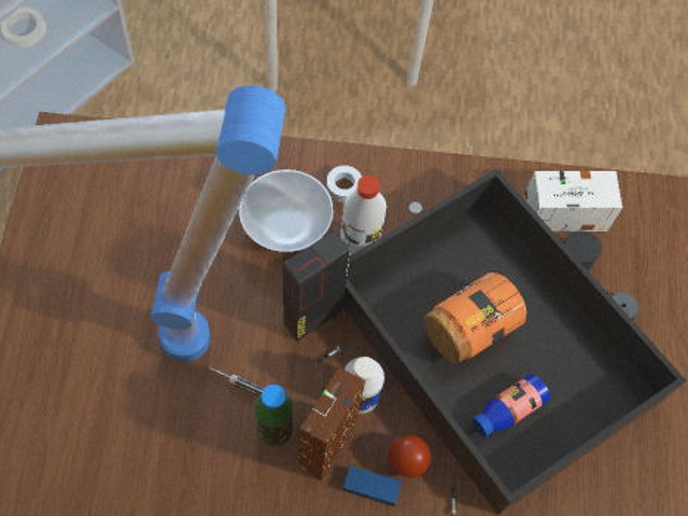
Input: Quick one: depth of the ball at (x=408, y=456)?
(1) 5.95 m
(2) 1.25 m
(3) 2.10 m
(4) 3.54 m
Output: (2)
Input: Which is at less depth: the block at (x=371, y=485) or the bowl at (x=286, y=211)?
(1) the block
(2) the bowl
Output: (1)
Input: Checking: how far is point (x=554, y=416) from my camera right now?
(1) 1.34 m
(2) 4.54 m
(3) 2.47 m
(4) 8.36 m
Output: (1)
Input: In this image, which is closer: point (x=637, y=64) or point (x=429, y=417)?
(1) point (x=637, y=64)
(2) point (x=429, y=417)
Output: (2)
Input: How far into the scene is point (x=313, y=308), counting from the camera?
(1) 1.30 m
(2) 0.90 m
(3) 0.62 m
Output: (1)
